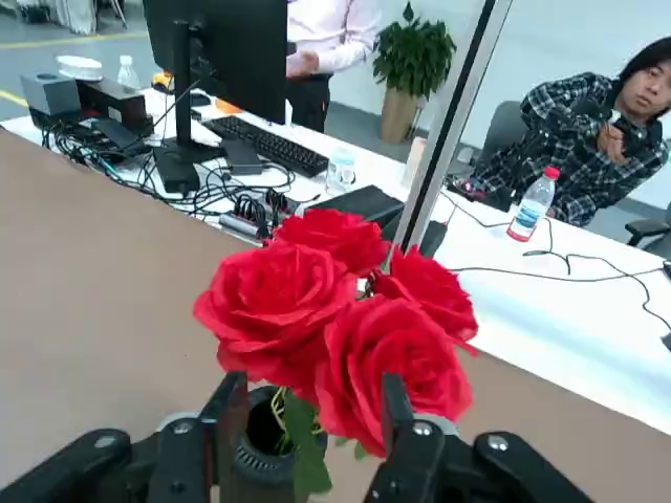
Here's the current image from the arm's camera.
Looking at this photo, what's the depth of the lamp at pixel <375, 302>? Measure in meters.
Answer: Not in the image.
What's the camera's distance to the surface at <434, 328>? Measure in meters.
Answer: 0.203
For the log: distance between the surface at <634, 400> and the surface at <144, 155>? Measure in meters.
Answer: 1.227
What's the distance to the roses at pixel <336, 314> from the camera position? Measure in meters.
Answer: 0.207
